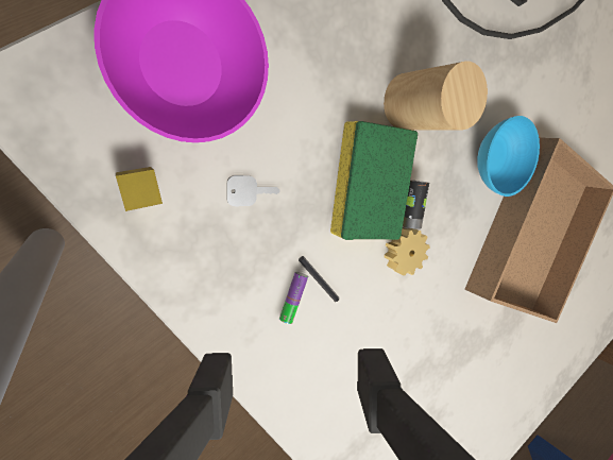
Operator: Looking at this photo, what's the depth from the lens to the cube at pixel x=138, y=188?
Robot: Looks like 26.4cm.
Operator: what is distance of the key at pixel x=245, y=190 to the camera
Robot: About 32.4cm.
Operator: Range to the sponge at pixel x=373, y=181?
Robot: Close to 35.3cm.
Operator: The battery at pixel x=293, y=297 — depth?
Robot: That's 36.0cm.
